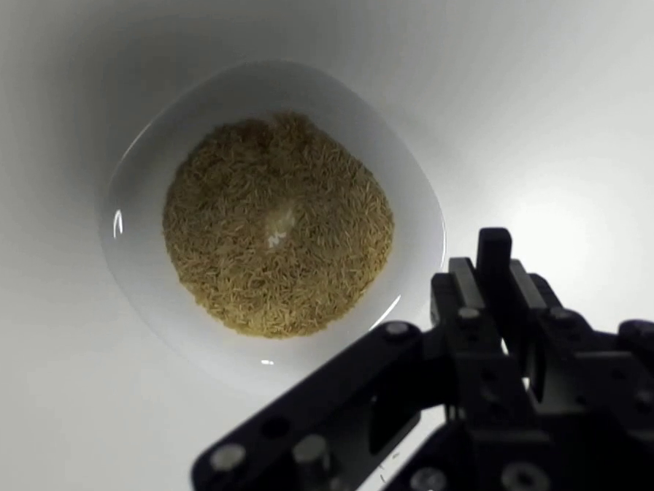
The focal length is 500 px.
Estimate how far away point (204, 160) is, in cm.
34.0
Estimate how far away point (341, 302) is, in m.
0.365
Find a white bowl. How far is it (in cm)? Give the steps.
Location: (260, 364)
Edges: (131, 302), (404, 145)
Size in pixels = sqrt((404 - 131)^2 + (302 - 145)^2) = 315 px
Physical size: about 21.6 cm
Distance from the camera = focal length * physical size / size in pixels = 500 * 21.6 / 315 = 34.3 cm
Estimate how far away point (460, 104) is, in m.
0.361
